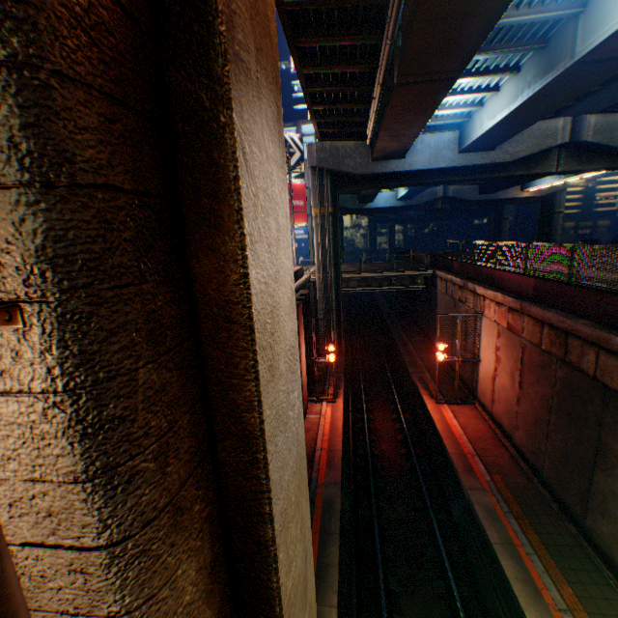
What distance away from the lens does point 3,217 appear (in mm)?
1112

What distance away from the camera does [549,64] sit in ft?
35.0

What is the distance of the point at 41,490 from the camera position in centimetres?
139

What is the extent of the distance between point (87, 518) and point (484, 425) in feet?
55.3

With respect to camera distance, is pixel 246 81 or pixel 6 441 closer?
pixel 6 441

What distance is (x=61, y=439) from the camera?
1.31 metres

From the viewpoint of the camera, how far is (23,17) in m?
1.04

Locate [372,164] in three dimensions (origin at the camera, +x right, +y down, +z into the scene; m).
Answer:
(4.18, -9.53, 20.41)

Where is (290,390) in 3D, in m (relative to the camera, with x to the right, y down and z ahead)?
(-0.18, 0.78, 2.97)

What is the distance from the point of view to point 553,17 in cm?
932

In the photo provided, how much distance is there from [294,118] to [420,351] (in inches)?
2030

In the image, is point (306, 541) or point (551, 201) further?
point (551, 201)

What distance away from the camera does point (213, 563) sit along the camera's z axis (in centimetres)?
211

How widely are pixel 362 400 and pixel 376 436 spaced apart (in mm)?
3583

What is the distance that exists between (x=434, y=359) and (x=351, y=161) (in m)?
15.0

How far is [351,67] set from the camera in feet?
38.1

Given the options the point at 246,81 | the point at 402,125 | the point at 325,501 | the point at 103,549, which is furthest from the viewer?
the point at 402,125

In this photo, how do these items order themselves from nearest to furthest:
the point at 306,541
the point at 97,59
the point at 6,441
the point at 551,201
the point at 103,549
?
the point at 97,59 → the point at 6,441 → the point at 103,549 → the point at 306,541 → the point at 551,201

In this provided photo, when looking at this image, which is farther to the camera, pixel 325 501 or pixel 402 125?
pixel 402 125

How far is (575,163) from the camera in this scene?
2023 centimetres

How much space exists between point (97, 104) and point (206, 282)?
0.96m

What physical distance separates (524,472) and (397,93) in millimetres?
14730

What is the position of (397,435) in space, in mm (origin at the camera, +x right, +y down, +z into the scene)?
(4597, 6607, 16078)
